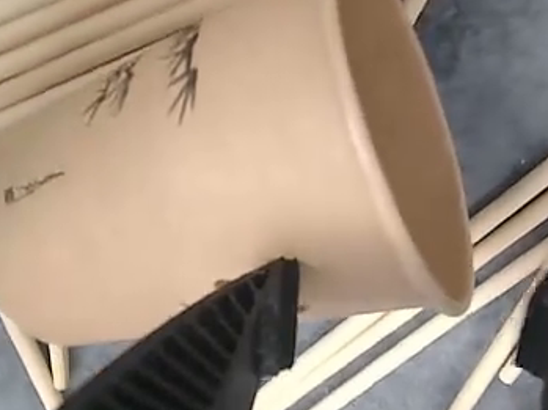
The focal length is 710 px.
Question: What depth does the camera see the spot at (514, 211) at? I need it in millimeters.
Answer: 183

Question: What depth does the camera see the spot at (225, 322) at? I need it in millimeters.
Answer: 111

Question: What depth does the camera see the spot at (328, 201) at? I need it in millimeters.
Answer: 112

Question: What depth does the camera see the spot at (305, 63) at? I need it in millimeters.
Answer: 107

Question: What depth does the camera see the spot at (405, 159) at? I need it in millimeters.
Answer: 157

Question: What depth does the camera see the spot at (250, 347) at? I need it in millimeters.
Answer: 111

